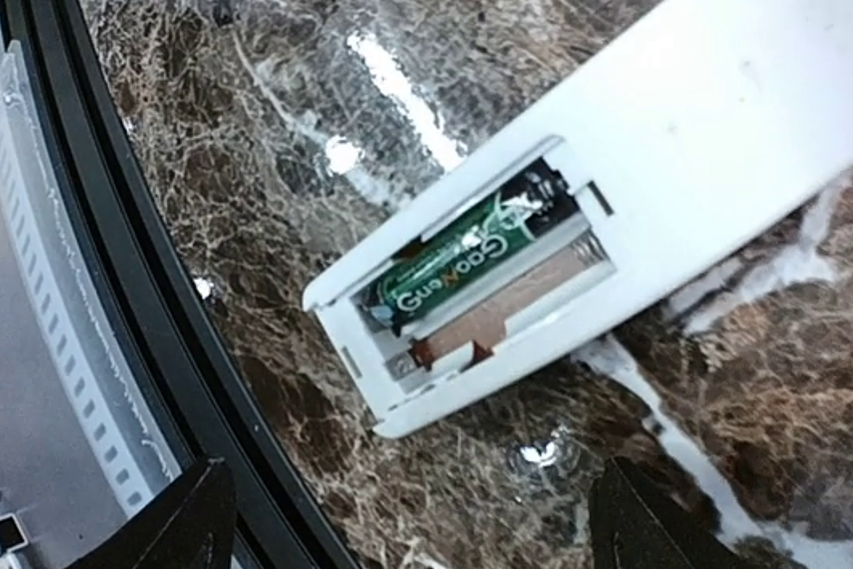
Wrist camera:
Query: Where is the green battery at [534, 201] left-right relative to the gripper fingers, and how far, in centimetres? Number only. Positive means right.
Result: +1.8
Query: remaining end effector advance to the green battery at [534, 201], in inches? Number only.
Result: 0.6
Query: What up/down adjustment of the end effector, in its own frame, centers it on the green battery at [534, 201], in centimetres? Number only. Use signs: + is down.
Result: -5.2
